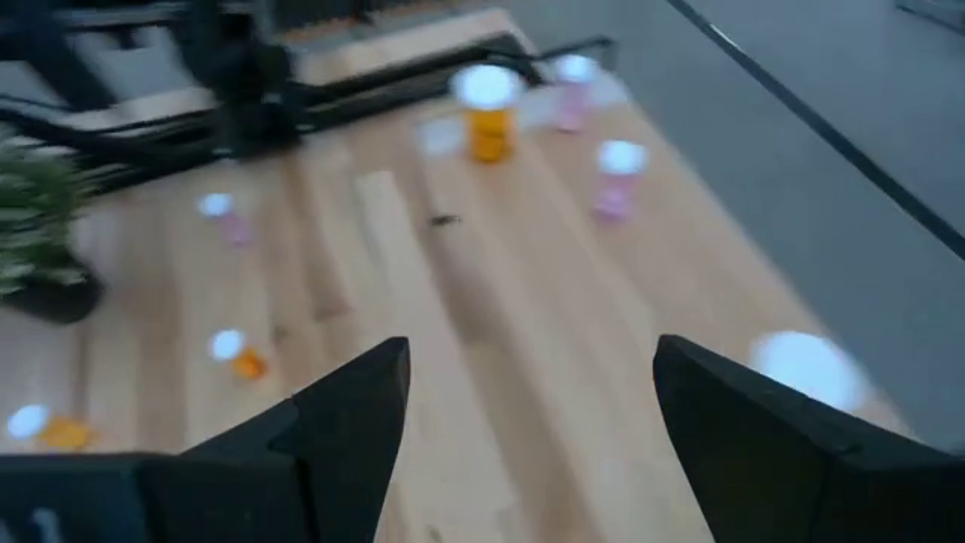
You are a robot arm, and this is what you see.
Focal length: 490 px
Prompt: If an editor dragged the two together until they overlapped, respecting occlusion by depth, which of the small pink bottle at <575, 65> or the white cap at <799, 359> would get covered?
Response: The small pink bottle

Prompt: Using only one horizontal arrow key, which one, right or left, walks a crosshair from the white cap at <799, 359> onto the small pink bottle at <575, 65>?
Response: Left

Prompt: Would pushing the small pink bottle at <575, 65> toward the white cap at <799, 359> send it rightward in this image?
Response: Yes

